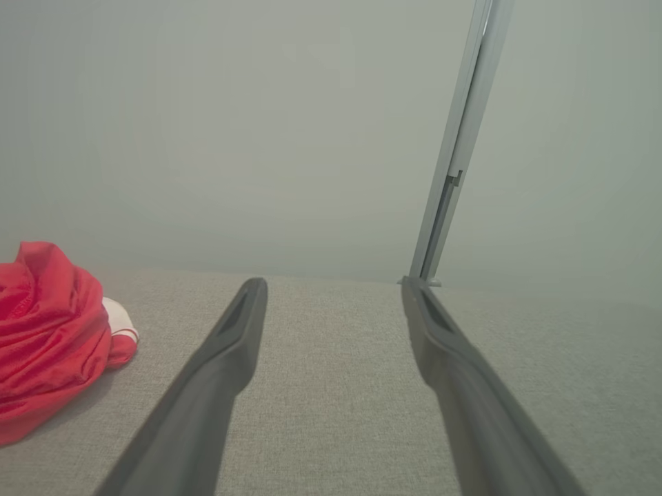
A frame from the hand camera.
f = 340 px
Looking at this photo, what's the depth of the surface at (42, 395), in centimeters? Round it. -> 21 cm.
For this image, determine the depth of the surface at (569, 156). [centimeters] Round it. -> 72 cm.
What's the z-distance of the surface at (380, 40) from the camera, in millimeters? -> 599 mm.
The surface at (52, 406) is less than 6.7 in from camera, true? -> Nope.
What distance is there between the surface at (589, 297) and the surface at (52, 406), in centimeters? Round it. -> 108 cm.
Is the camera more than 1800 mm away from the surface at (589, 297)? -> Nope.
